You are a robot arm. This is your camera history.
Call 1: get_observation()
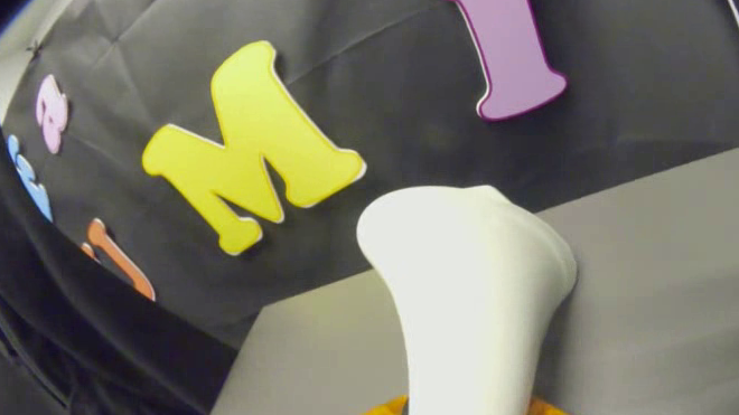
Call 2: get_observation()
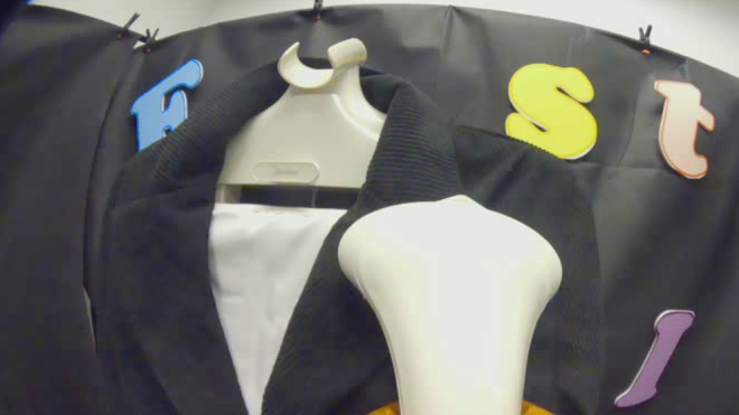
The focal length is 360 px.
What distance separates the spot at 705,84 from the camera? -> approx. 56.6 centimetres
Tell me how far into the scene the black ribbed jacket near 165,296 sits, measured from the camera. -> approx. 19.4 centimetres
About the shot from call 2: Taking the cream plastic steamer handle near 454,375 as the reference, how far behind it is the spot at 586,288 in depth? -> approx. 8.5 centimetres
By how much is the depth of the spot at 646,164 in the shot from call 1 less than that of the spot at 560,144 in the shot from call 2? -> 13.8 centimetres
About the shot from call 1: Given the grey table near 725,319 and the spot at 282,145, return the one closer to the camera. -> the grey table near 725,319
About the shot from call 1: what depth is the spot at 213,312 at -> approx. 81.2 centimetres
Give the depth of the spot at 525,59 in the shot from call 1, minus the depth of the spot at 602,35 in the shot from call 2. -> -18.1 centimetres
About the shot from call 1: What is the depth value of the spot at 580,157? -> approx. 54.0 centimetres
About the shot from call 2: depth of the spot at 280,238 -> approx. 20.8 centimetres
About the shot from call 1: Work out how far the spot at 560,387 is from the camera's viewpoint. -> approx. 11.6 centimetres
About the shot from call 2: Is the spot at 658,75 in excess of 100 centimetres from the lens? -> no
